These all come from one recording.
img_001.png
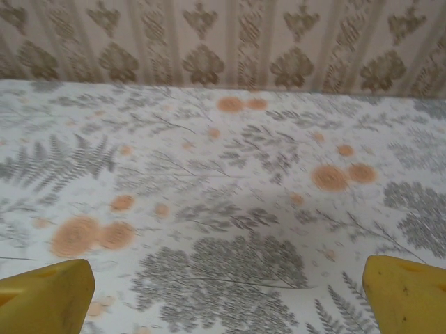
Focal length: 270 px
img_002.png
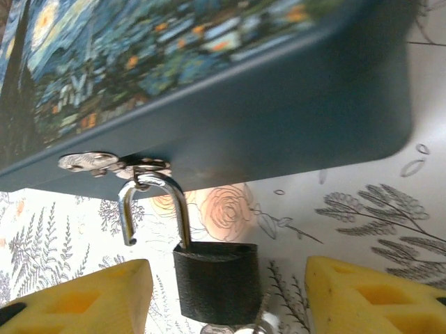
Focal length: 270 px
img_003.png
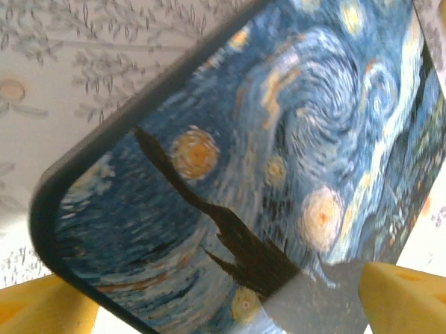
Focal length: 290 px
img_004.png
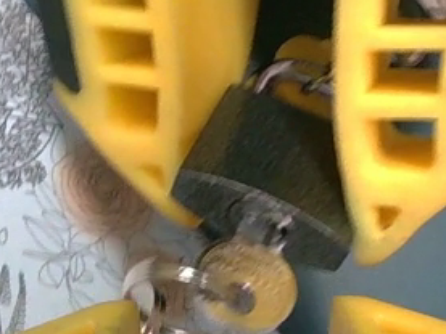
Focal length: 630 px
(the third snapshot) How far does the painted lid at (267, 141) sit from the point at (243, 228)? Straight line: 2.7 centimetres.
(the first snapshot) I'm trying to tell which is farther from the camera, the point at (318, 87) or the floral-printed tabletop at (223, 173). I'd go with the point at (318, 87).
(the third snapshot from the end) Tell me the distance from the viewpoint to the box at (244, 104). Approximately 5.0 centimetres.
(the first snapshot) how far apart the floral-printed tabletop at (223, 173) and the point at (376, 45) They're about 29.9 centimetres apart.
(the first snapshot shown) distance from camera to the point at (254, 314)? Close to 22.6 centimetres.
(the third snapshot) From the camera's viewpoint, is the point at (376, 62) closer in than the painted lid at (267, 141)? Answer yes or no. no
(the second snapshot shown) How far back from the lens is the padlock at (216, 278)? The padlock at (216, 278) sits about 9.1 centimetres away.
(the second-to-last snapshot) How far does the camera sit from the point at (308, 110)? 9.7 centimetres.
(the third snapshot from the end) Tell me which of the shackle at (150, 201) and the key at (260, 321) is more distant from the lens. The shackle, it's more distant.
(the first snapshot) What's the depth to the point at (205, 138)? The point at (205, 138) sits about 36.4 centimetres away.
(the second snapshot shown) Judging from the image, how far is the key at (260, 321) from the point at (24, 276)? Roughly 22.9 centimetres.
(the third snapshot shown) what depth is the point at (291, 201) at Somewhere near 9.4 centimetres.
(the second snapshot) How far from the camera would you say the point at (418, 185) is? The depth is 8.6 centimetres.
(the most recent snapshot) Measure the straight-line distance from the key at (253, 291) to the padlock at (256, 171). approx 2.0 centimetres
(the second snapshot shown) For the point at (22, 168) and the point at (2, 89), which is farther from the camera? The point at (2, 89).
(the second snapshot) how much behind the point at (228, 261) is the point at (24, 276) Around 14.0 centimetres deeper.
